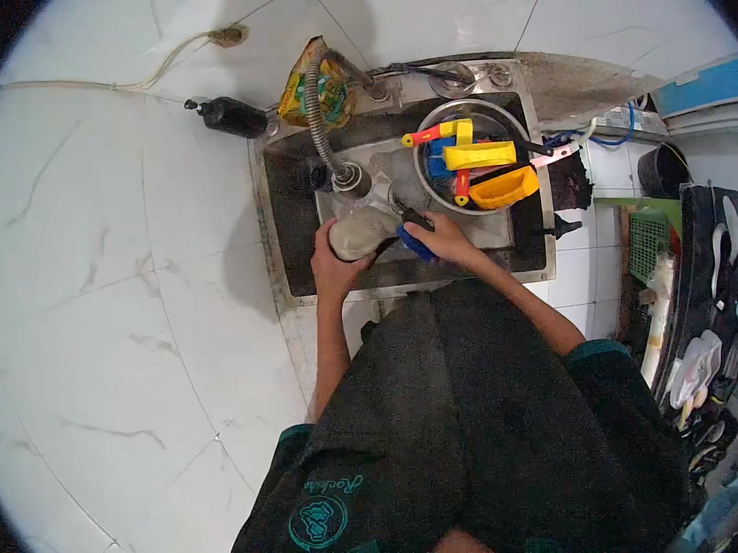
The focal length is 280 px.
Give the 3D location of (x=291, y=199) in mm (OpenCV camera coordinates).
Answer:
(-199, -198, 688)

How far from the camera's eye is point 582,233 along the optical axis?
1.043m

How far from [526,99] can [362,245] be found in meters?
0.431

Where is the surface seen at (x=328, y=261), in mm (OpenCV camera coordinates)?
(-69, -25, 475)

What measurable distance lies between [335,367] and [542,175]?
0.508m

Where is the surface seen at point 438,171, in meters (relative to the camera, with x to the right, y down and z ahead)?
(0.122, -0.186, 0.467)

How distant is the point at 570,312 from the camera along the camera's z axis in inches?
45.07

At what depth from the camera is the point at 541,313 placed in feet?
1.050

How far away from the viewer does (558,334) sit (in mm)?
301

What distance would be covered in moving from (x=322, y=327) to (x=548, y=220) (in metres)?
0.456

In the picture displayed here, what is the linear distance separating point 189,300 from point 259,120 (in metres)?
0.391

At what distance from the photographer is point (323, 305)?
47.3cm

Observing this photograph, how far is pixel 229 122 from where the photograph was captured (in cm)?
44.1

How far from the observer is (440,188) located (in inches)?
18.61

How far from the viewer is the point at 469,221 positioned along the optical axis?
768 millimetres

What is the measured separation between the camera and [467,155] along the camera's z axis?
0.380 m

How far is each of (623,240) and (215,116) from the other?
160.2 centimetres
